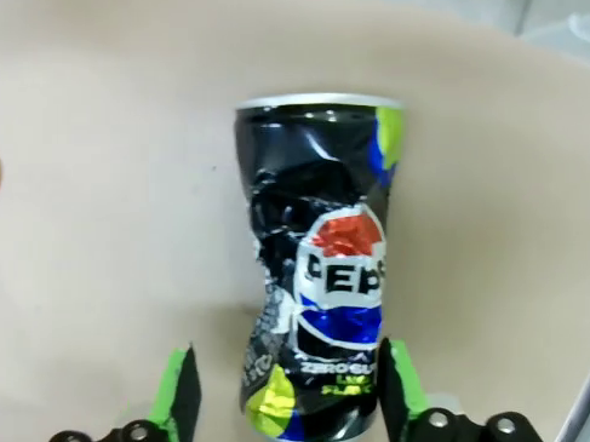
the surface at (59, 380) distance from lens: 187 millimeters
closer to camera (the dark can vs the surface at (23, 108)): The dark can
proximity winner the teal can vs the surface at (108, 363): Teal can not found
